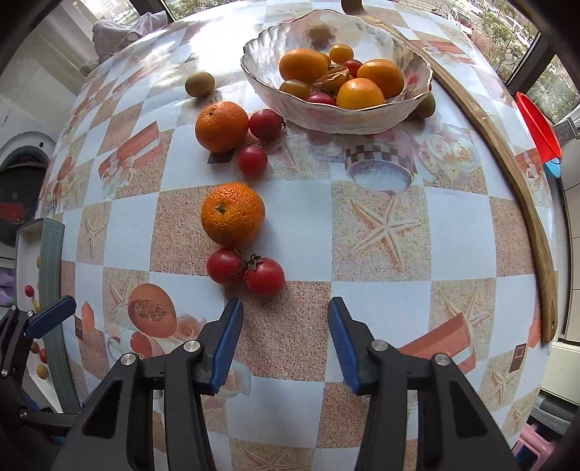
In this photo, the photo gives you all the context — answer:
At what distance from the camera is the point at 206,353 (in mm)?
73

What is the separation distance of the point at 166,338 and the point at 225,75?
0.783 ft

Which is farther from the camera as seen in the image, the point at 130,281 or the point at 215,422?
the point at 130,281

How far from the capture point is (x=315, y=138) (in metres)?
0.141

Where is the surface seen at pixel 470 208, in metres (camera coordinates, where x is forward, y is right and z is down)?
(0.118, 0.135, -0.028)

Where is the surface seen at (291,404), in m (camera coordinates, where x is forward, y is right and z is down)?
(0.119, 0.005, 0.102)

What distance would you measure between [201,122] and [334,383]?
0.618 ft

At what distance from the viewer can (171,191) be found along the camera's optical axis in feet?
0.502

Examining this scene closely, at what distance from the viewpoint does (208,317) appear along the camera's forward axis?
5.33 inches

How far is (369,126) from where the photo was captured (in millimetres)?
108

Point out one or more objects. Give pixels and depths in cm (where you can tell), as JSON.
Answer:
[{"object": "glass bowl", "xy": [275, 98]}, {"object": "red basin", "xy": [537, 123]}, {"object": "green fruit", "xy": [199, 83], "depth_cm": 14.6}, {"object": "wooden strip", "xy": [507, 173]}]

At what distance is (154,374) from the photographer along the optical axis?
6.3 centimetres

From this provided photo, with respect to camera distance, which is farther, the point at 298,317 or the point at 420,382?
the point at 298,317

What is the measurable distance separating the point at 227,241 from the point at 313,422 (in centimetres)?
13.1

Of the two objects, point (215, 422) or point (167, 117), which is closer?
point (215, 422)

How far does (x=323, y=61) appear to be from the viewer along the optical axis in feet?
0.392

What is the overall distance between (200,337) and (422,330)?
0.127 metres

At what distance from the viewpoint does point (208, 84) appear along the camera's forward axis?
5.91 inches
